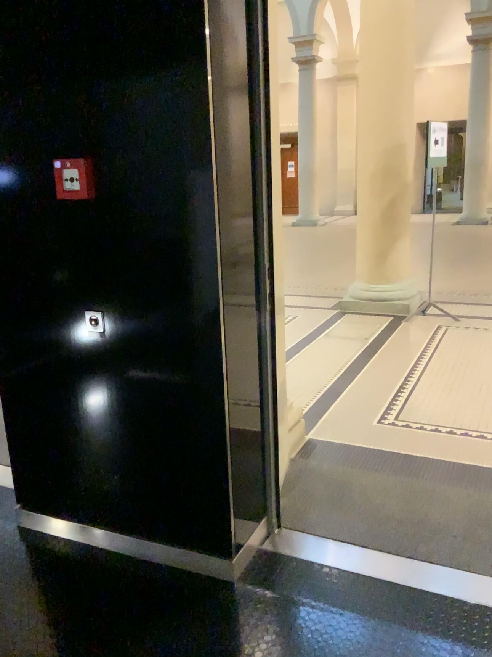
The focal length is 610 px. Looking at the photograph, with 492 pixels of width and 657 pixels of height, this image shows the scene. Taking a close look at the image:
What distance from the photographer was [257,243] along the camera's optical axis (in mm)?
2232

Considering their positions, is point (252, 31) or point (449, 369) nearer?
point (252, 31)

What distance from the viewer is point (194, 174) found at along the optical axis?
1.91m

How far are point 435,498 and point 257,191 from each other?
160cm

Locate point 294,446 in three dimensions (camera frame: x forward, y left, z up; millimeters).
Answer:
(3293, -265, -639)

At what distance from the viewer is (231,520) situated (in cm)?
233

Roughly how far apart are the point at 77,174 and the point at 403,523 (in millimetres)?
1891

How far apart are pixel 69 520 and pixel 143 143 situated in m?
1.59

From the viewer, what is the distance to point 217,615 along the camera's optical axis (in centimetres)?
209

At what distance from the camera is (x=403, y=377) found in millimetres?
4304

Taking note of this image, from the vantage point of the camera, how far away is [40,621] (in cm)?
211

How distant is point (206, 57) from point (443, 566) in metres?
1.96

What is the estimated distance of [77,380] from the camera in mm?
2328

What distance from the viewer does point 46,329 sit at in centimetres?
234

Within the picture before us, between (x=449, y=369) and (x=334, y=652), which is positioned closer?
(x=334, y=652)

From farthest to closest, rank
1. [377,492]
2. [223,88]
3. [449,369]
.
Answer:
1. [449,369]
2. [377,492]
3. [223,88]

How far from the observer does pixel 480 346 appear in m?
4.86

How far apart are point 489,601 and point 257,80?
196 cm

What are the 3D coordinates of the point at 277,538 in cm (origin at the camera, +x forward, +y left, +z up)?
(247, -13, -85)

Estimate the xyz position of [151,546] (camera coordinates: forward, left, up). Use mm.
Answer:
(2384, 368, -853)

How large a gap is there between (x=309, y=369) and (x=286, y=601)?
257 centimetres

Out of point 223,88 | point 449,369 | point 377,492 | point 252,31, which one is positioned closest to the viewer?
point 223,88
